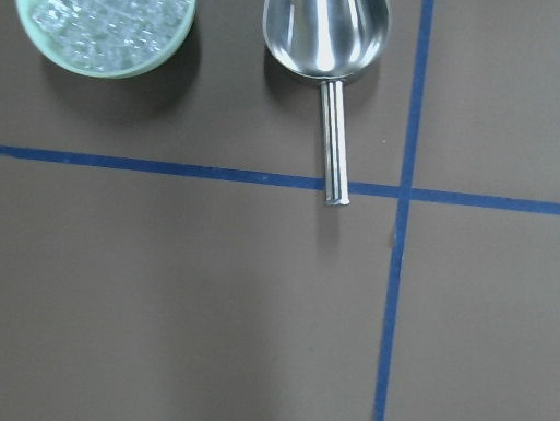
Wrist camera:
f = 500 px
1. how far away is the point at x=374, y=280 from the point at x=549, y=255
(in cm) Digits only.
14.6
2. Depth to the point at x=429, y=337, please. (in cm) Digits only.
41.4
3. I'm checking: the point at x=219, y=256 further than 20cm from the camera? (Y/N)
Y.
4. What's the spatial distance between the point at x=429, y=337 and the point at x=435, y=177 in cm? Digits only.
13.3
